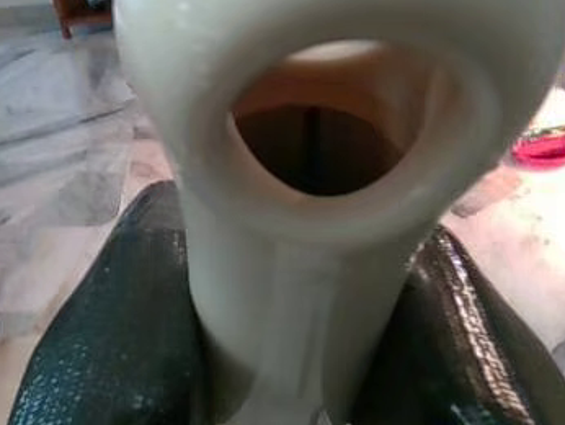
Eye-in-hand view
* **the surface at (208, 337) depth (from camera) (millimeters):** 68
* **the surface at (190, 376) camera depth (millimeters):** 62
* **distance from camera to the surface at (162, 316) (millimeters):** 64
